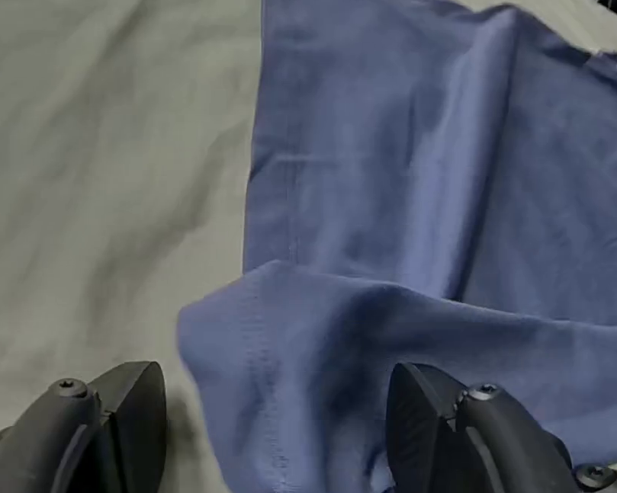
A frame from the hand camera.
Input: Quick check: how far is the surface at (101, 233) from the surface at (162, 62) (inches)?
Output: 4.2 inches
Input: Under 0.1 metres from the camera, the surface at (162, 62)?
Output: No
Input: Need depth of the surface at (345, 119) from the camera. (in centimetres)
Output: 20.7 centimetres
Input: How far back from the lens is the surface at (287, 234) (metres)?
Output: 0.161 metres
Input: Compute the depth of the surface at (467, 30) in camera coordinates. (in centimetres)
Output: 34.4 centimetres
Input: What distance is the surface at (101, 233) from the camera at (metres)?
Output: 0.138 metres
